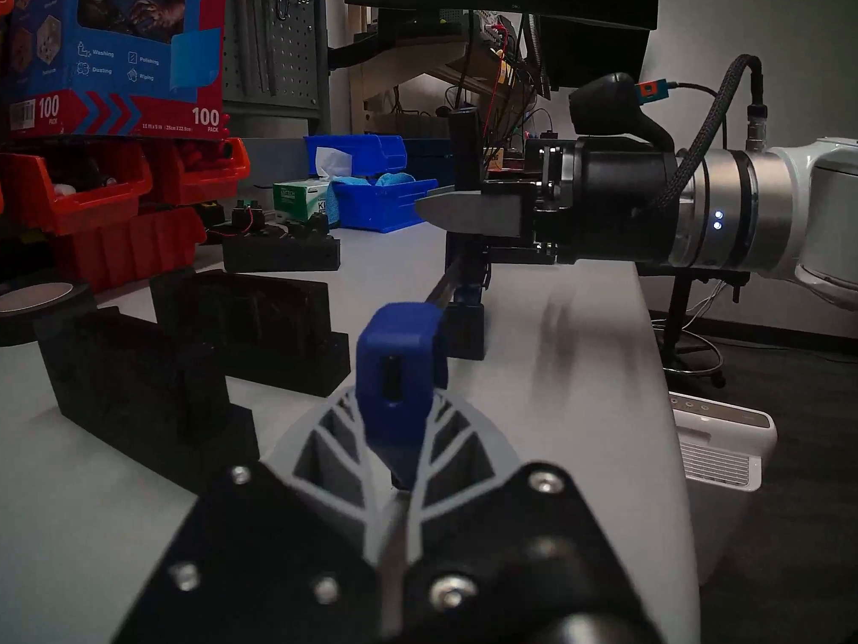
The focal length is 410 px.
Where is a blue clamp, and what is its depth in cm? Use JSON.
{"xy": [401, 361], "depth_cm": 11.3}
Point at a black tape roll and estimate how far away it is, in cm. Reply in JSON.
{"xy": [4, 320], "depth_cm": 28.3}
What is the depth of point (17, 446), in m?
0.179
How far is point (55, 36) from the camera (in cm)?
27.5
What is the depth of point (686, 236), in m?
0.219
